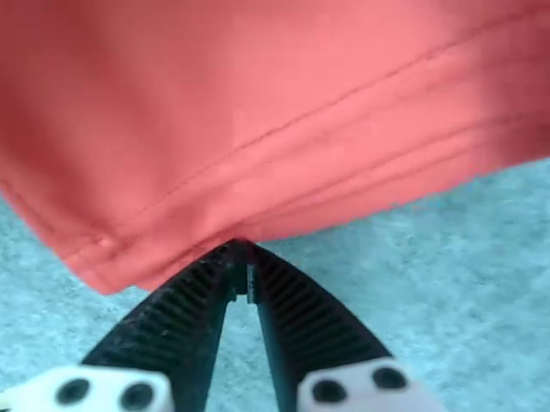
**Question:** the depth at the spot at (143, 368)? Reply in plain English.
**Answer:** Roughly 8.1 centimeters from the viewpoint.

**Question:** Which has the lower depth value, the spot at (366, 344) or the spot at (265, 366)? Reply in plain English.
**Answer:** The spot at (366, 344).

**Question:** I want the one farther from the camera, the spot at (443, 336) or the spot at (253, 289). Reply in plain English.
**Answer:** The spot at (443, 336) is the farther one.

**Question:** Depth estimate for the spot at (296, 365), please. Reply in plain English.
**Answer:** 8.3 centimeters from the camera.

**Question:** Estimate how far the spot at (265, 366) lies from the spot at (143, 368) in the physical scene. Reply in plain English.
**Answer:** I'd say 8.6 centimeters.

